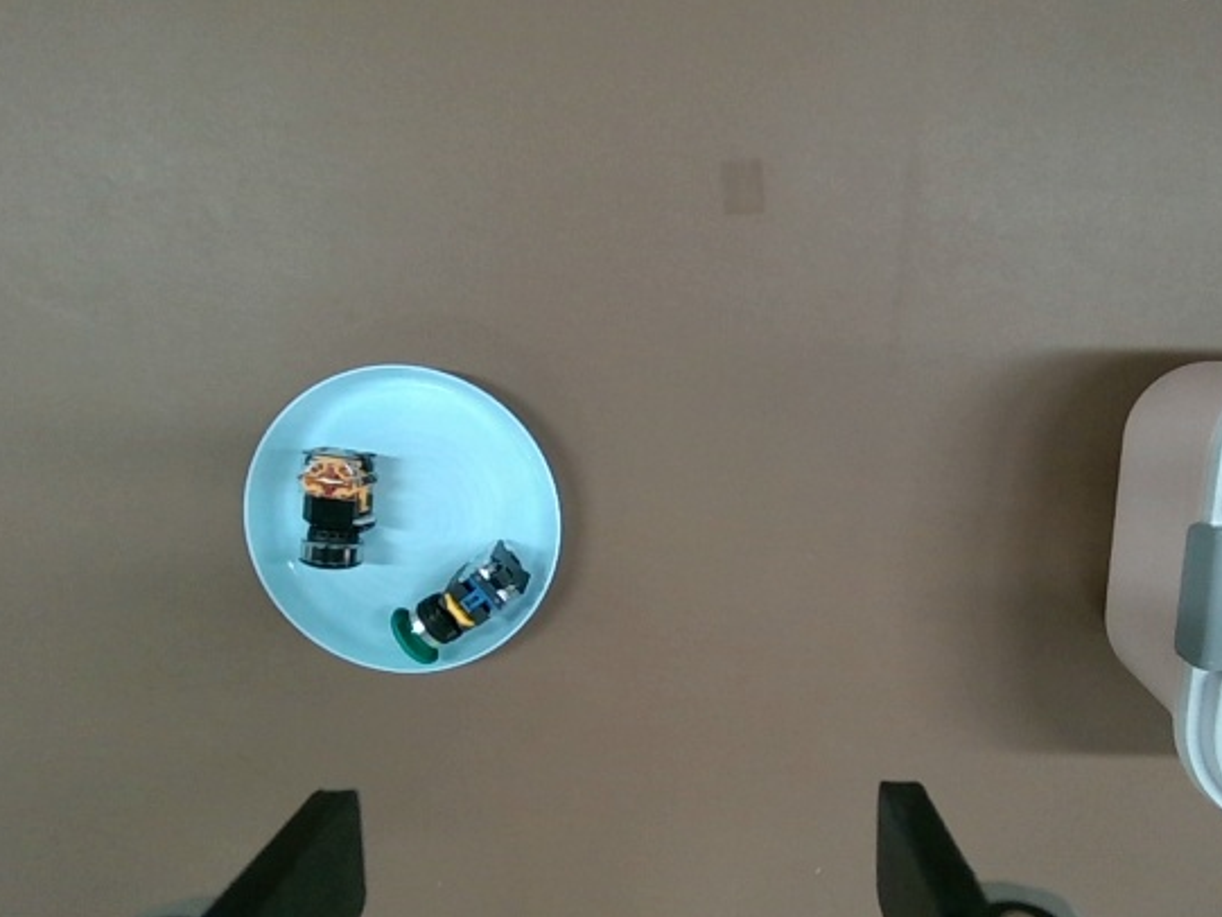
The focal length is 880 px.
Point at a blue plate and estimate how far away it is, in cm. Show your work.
Location: (464, 477)
Opposite edges: (245, 519), (559, 519)
Span in the image = 559 - 245 = 314 px
Actual span: about 18.5 cm
Distance from the camera = focal length * actual span / span in the image = 880 * 18.5 / 314 = 51.8 cm
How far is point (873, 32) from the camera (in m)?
0.479
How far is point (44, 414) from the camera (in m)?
0.517
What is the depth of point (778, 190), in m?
0.494
